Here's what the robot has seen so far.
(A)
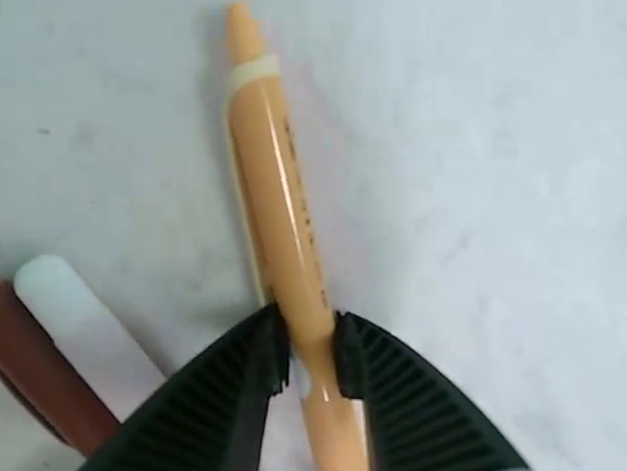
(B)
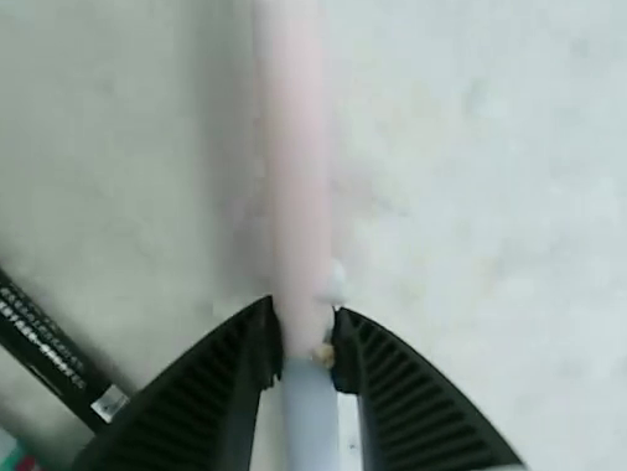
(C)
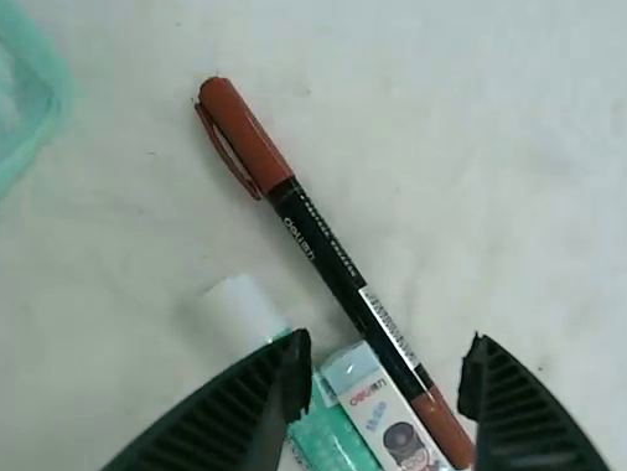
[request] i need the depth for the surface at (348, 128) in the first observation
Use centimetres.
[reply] 12.9 centimetres or so.
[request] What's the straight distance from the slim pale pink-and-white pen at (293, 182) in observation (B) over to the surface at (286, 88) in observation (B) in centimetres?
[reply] The distance is about 1.9 centimetres.
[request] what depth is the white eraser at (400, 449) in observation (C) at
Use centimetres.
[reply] The white eraser at (400, 449) in observation (C) sits about 16.4 centimetres away.
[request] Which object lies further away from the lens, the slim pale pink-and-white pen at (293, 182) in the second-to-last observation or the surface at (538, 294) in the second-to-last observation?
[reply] The surface at (538, 294) in the second-to-last observation is the more distant one.
